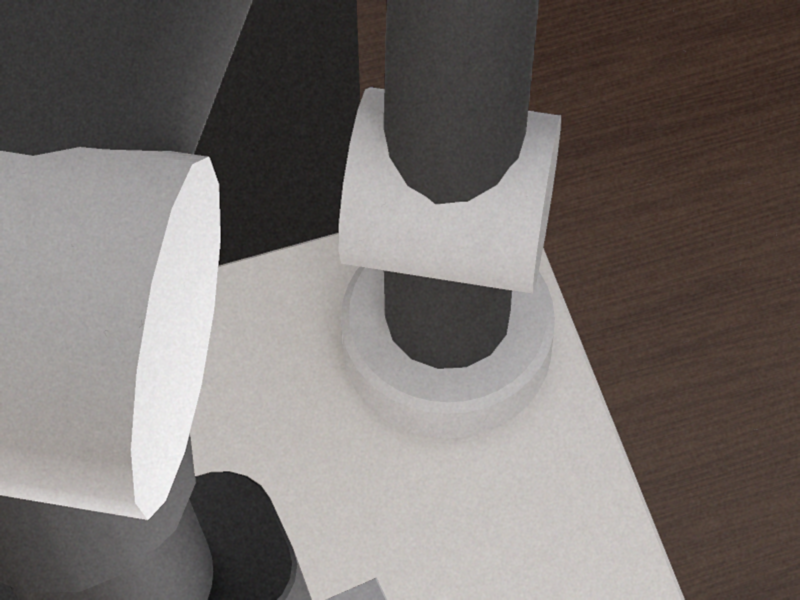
### closer one? the spot at <50, 583> / the spot at <232, 187>
The spot at <50, 583>.

### For this image, determine the depth of the spot at <318, 344>. Measure in cm.
About 116.1 cm.

### Find the distance between the spot at <222, 197> and the camera. Measure in cm.
About 177.2 cm.

### The spot at <50, 583> is how far from the spot at <111, 436>? Measure in cm.
About 8.2 cm.

### Tell me the distance from the viewpoint to the spot at <373, 257>. Measure in cm.
About 101.4 cm.

### Tell me if the spot at <111, 436> is nearer to the camera than 80 cm.
Yes.

